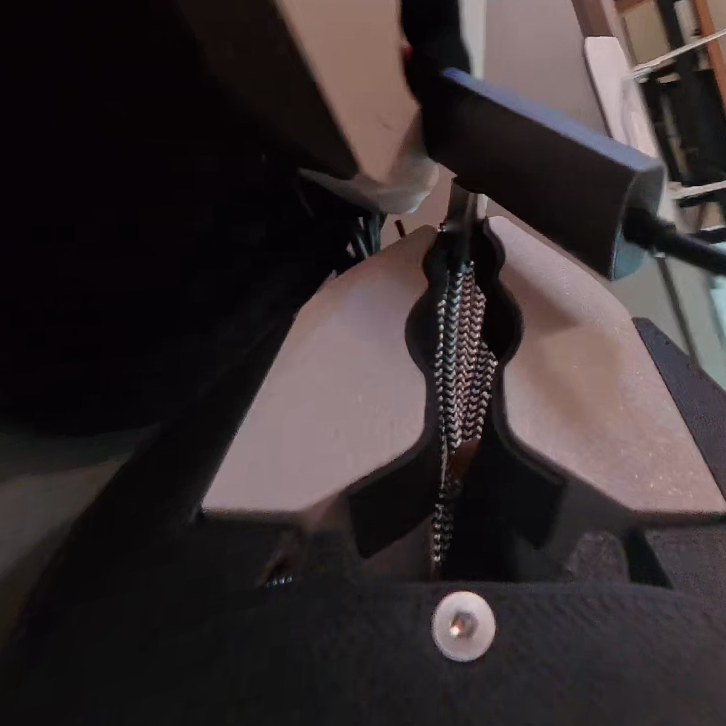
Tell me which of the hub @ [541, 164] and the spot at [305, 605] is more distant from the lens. The hub @ [541, 164]
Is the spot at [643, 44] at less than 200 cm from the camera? No
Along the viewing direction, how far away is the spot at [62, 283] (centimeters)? Approx. 11 cm
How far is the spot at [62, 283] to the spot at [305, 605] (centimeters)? Approx. 8 cm
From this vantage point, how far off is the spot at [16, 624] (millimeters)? Approx. 119 mm
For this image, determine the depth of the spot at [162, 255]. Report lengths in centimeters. Approx. 12 cm
